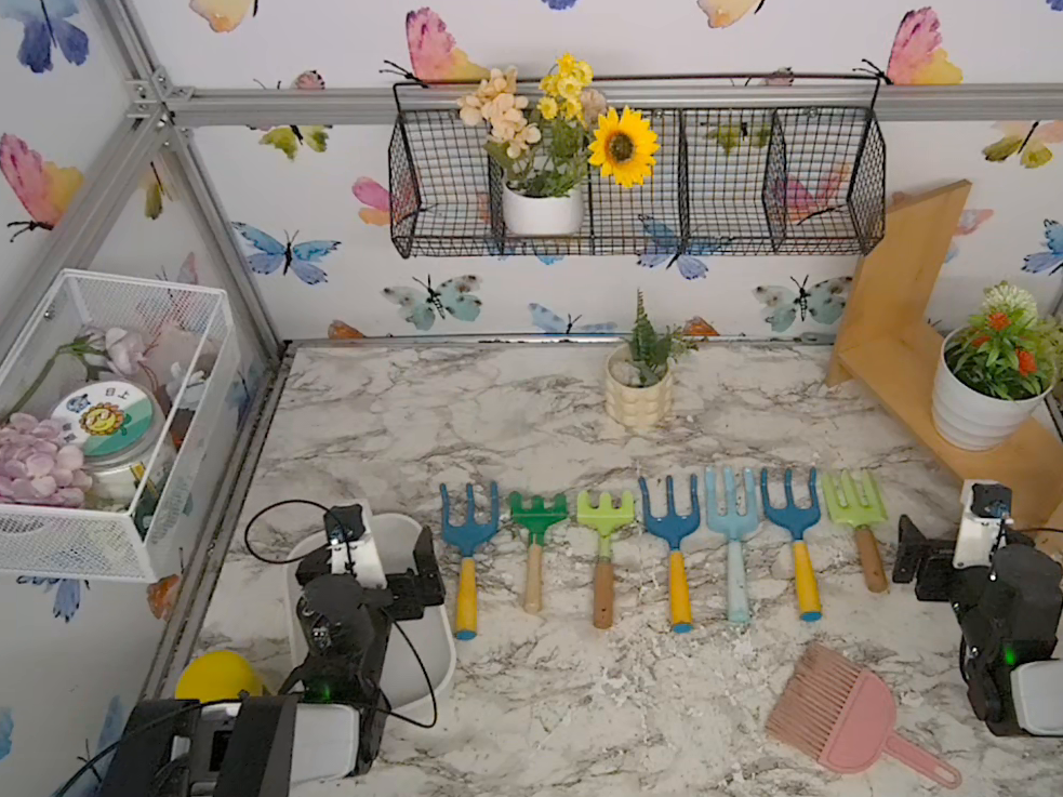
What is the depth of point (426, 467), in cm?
109.4
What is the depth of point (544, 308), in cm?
123.8
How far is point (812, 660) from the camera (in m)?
0.914
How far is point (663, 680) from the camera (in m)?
0.910
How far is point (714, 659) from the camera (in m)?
0.925
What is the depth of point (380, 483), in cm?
107.6
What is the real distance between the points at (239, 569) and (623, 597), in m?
0.469
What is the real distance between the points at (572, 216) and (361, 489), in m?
0.453
